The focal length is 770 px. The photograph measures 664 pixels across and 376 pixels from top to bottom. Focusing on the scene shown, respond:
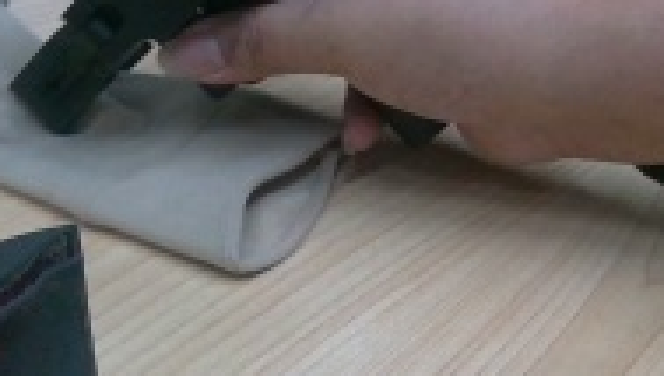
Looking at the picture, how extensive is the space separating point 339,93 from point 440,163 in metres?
0.072

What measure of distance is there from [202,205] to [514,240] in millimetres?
98

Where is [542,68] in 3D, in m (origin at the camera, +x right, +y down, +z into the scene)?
(0.058, -0.033, 0.208)

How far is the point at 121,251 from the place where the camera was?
233 millimetres

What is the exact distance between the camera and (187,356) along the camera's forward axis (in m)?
0.192

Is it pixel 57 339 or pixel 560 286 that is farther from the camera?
pixel 560 286

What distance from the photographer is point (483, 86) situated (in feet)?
0.706

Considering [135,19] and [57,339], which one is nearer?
[57,339]

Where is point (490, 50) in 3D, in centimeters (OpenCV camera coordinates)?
(4.4, -3.8, 21.0)

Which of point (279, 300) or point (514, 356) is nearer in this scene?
point (514, 356)

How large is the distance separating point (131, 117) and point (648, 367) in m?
0.199

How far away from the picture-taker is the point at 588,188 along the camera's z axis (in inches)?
10.35

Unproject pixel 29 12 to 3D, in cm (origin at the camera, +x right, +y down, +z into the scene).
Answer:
(-16.1, -9.4, 42.9)

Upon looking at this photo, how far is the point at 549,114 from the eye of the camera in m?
0.213

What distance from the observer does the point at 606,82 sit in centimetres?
20.3

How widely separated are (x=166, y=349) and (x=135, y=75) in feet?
0.495

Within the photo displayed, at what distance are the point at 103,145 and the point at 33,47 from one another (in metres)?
0.065

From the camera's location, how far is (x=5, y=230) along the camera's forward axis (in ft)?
0.795

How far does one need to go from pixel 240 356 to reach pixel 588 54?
0.398 feet

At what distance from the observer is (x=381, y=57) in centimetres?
22.1

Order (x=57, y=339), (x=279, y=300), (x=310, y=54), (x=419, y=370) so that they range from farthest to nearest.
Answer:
(x=310, y=54) → (x=279, y=300) → (x=419, y=370) → (x=57, y=339)

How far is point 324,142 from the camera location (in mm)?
273

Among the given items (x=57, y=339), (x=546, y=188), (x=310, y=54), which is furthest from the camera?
(x=546, y=188)
